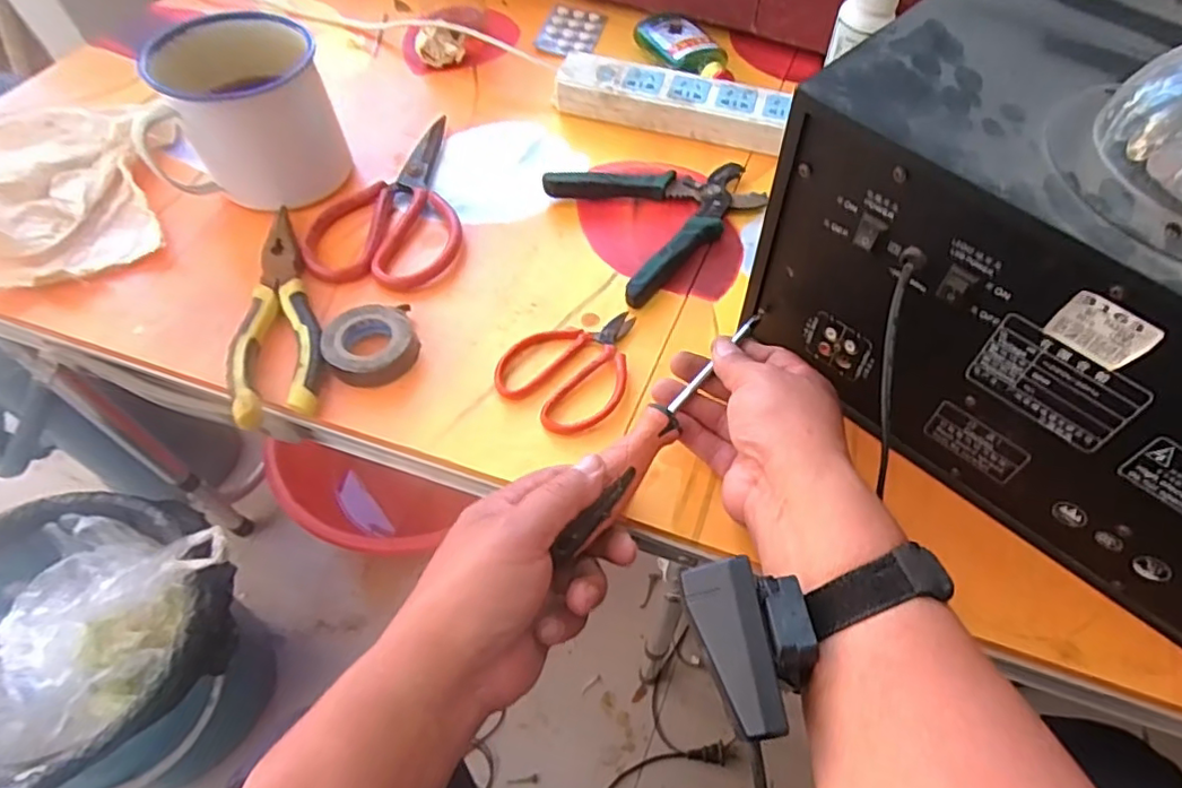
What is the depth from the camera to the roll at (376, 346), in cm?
43.3
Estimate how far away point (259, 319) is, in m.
0.432
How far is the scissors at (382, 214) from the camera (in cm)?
51.7
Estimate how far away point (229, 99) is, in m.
0.443
